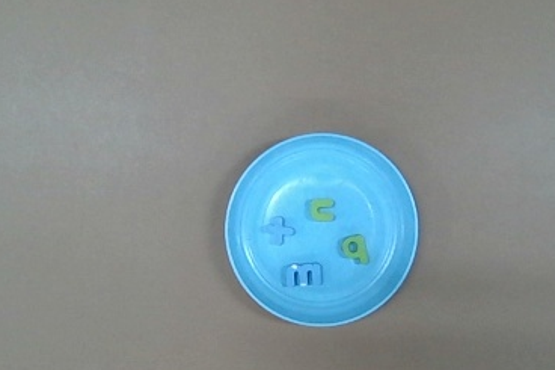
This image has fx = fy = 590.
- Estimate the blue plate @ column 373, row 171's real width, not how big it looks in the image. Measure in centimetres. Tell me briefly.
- Roughly 20.0 centimeters.
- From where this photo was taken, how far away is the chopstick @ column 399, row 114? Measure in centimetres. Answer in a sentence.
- I don't see any chopstick in this image.
